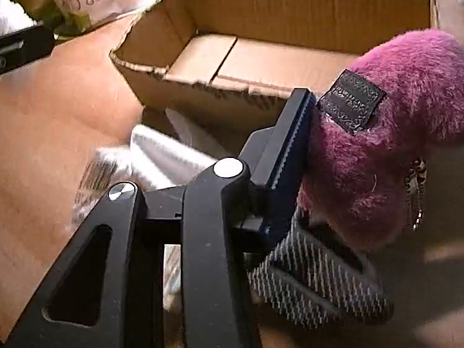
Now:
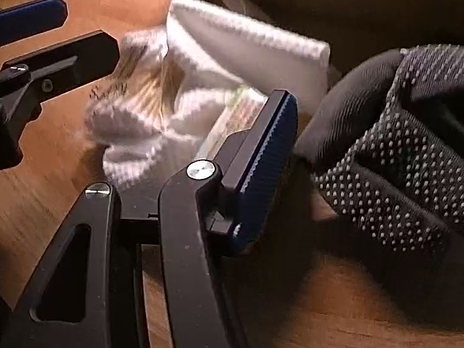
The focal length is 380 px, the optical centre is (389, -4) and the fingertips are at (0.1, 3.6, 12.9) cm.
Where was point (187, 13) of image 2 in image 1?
[146, 142]
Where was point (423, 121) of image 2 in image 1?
[319, 240]
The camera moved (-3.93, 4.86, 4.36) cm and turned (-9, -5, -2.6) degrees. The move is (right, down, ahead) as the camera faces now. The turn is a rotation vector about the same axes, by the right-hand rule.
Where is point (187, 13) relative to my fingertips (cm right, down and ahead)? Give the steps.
Same point in image 1: (146, 142)
Lens distortion: too large to triangulate
Depth by eye ≈ 18.9 cm
Right of the camera ≈ -11.2 cm
Down from the camera ≈ 1.0 cm
Offset = (right, down, depth) - fingertips = (-11.2, 1.0, 18.9) - (0.1, 3.6, 12.9) = (-11.3, -2.6, 6.0) cm
Between the fingers? no
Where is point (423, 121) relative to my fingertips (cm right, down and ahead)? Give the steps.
Same point in image 1: (319, 240)
Lens distortion: too large to triangulate
Depth by eye ≈ 14.2 cm
Right of the camera ≈ 1.3 cm
Down from the camera ≈ 4.9 cm
Offset = (right, down, depth) - fingertips = (1.3, 4.9, 14.2) - (0.1, 3.6, 12.9) = (1.2, 1.3, 1.3) cm
Between the fingers? maybe
